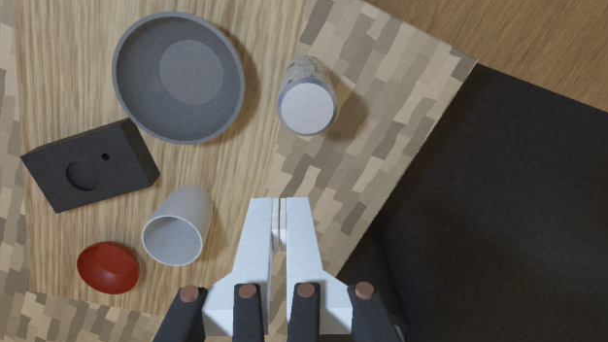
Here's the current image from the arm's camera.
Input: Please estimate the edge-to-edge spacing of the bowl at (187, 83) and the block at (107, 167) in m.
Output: 0.03 m
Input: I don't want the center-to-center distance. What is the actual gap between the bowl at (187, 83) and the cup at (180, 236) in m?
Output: 0.08 m
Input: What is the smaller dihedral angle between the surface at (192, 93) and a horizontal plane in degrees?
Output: 0 degrees
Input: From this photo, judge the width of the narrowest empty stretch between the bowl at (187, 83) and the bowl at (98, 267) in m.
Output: 0.19 m
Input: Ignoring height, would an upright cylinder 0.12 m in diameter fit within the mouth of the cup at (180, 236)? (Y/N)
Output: N
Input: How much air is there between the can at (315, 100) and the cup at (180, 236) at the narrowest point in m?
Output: 0.17 m
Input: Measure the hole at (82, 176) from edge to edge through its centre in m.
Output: 0.04 m
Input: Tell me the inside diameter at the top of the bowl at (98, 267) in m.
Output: 0.09 m
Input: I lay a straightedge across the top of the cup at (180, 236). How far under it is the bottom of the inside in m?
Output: 0.08 m
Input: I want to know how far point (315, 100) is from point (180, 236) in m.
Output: 0.29 m
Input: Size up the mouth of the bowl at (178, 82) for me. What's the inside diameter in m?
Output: 0.13 m
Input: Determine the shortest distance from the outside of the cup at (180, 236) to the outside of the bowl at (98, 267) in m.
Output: 0.07 m
